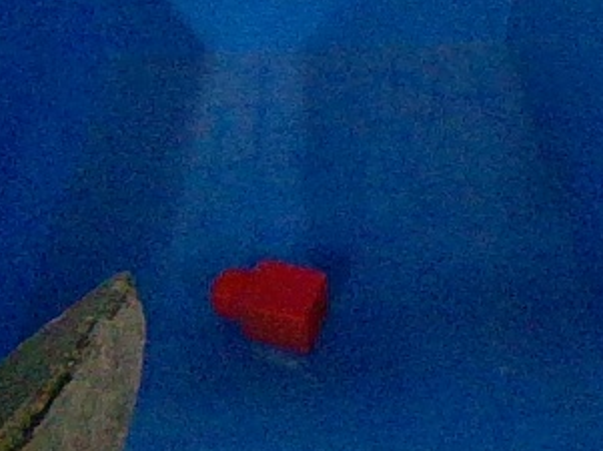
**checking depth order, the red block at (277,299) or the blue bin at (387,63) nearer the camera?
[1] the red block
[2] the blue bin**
1

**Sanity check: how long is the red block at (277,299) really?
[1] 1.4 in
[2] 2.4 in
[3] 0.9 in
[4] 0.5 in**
2

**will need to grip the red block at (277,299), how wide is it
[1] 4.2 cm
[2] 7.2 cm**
1

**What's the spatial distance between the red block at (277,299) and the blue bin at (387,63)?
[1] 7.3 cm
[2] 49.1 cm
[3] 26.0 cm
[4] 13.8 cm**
3

